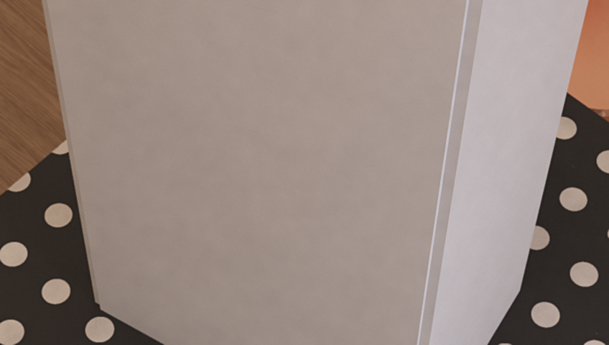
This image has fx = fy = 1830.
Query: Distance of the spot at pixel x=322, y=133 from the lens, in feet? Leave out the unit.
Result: 3.8
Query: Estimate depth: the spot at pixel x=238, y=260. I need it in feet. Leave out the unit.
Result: 4.4
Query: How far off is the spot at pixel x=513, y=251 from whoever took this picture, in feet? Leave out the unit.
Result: 4.8
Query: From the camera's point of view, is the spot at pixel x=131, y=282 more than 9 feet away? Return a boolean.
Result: false
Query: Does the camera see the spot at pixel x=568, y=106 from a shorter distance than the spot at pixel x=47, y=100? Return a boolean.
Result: true
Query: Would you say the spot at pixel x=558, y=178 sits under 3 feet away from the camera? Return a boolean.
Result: false
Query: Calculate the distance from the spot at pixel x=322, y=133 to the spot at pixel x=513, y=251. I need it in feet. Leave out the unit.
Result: 1.2
